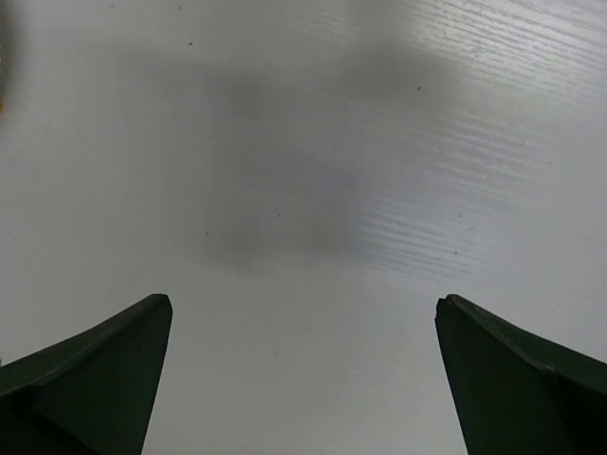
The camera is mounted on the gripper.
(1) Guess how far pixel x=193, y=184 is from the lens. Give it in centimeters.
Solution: I'd estimate 23.3 cm.
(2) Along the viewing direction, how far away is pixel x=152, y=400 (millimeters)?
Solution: About 132 mm.
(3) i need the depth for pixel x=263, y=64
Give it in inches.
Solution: I'd estimate 7.9 in.
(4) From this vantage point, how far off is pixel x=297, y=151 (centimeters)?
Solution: It's roughly 21.6 cm from the lens.
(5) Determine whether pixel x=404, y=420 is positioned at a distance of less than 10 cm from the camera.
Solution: No
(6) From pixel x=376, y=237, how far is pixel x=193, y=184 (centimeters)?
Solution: Around 9.6 cm, point to point.
